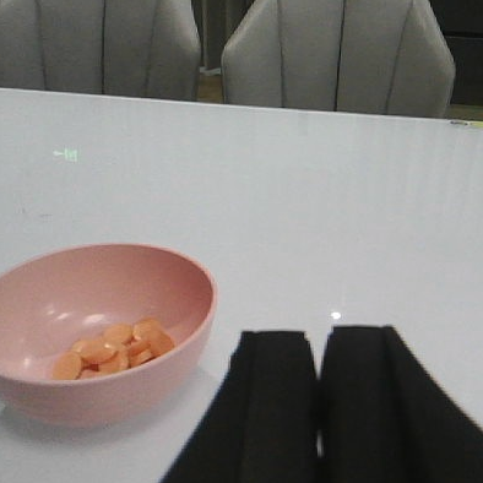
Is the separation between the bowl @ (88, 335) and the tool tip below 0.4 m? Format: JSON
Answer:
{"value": true}
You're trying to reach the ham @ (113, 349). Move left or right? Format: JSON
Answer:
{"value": "left"}
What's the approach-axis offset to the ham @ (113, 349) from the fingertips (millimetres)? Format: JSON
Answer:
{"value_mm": 211}
